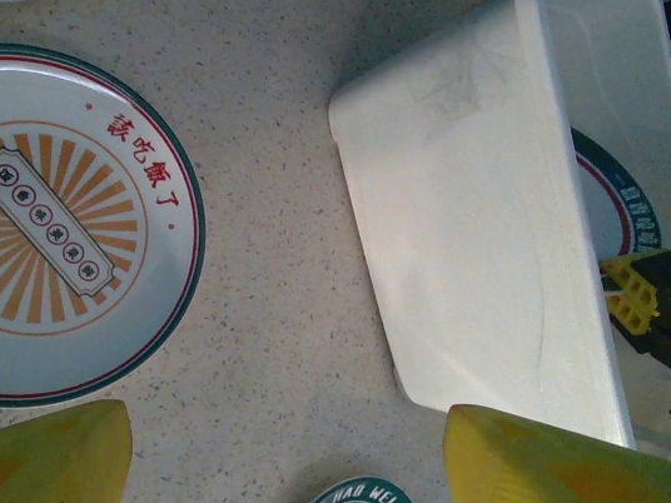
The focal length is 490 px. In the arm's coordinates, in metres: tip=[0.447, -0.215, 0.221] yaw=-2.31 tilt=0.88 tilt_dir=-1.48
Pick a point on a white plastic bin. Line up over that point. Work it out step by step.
White plastic bin: pixel (467, 179)
Going straight down, the gripper lands at: (41, 358)
Offset right in the picture ~ 0.210 m
Offset up in the picture ~ 0.106 m
Picture right, in the arm's axes = (cos(yaw), sin(yaw)) = (cos(-2.31), sin(-2.31)) = (-0.674, -0.739)
Picture up, in the arm's axes = (-sin(yaw), cos(yaw)) = (0.739, -0.674)
Move = offset right * picture right + offset up * picture up = 0.210 * (-0.674, -0.739) + 0.106 * (0.739, -0.674) = (-0.063, -0.227) m
New position = tip + move = (0.447, -0.215) + (-0.063, -0.227) = (0.384, -0.442) m
Distance to move = sqrt((-0.063)**2 + (-0.227)**2) = 0.236 m
Lined up before moving (within 0.02 m)? 0.236 >= 0.02, so no
